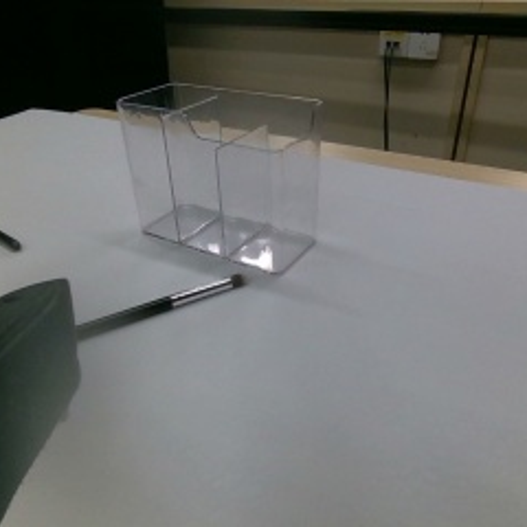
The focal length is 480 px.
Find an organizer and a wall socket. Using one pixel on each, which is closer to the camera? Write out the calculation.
Organizer: pixel (222, 143), depth ≈ 28.3 cm
Wall socket: pixel (416, 45), depth ≈ 135.4 cm
Comparison: 28.3 < 135.4
Closer: organizer
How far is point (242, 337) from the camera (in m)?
0.265
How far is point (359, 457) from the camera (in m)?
0.198
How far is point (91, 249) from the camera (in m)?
0.350
